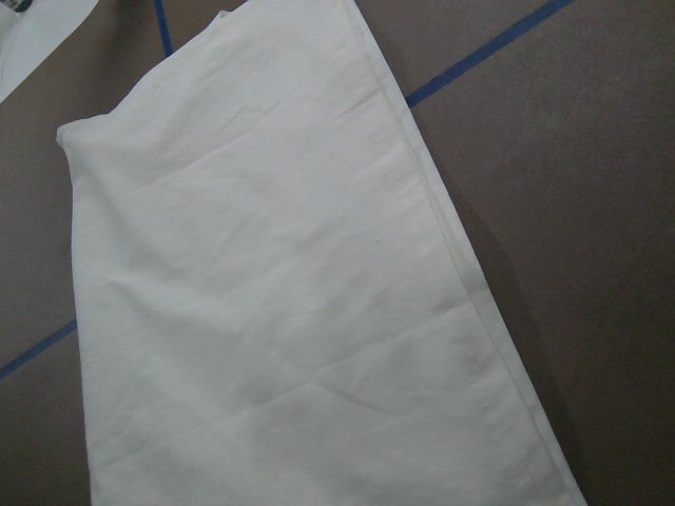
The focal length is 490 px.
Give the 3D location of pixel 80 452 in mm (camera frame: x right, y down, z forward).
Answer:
(-207, 162, 390)

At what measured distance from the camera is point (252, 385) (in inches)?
12.73

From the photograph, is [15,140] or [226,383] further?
[15,140]

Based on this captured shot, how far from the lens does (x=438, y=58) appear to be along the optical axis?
332mm

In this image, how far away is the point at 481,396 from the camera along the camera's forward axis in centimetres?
25.4

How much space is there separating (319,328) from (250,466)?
9.5cm

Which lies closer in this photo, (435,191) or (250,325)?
(435,191)

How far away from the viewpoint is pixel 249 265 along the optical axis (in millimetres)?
356

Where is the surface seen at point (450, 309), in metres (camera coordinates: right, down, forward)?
(0.063, 0.033, 0.275)

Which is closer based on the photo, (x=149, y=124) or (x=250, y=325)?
(x=250, y=325)

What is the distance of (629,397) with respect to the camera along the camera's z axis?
223 mm

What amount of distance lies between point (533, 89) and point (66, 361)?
431mm

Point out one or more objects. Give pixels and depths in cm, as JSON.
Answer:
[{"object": "cloth", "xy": [273, 316], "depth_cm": 33.2}]

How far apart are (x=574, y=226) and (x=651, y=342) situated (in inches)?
2.64

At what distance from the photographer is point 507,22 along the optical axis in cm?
31.3

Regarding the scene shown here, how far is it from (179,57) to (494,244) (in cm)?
37.6

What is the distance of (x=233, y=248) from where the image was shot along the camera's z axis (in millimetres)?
368

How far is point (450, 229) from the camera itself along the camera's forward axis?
0.289 m
